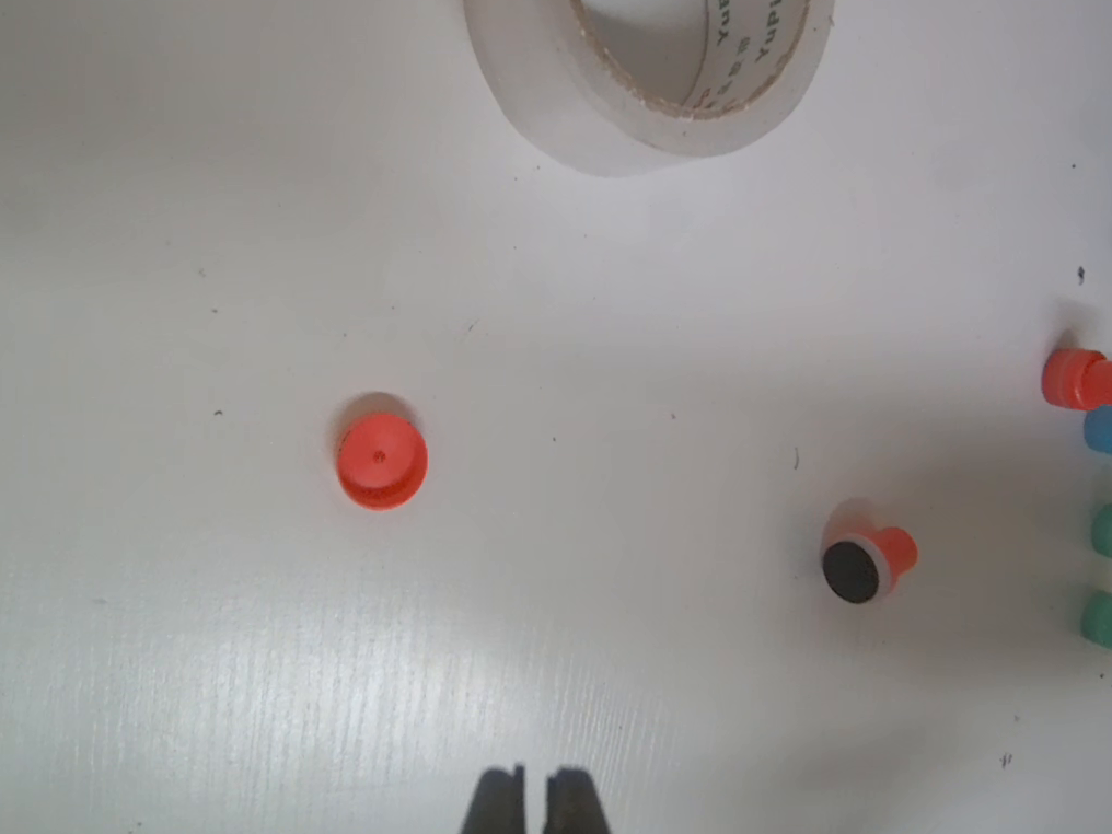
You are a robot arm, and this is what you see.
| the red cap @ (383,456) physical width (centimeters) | 2.6 |
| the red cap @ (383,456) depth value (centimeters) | 21.7 |
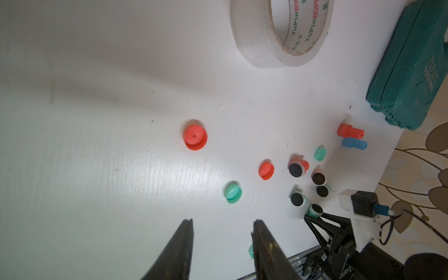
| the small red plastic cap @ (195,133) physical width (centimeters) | 2.6 |
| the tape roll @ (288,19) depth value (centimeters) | 19.0 |
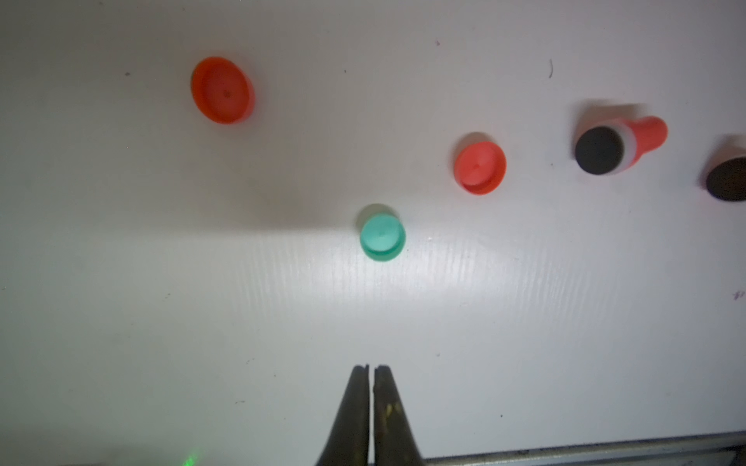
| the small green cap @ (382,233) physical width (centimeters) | 2.6 |
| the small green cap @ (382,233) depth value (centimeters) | 15.2 |
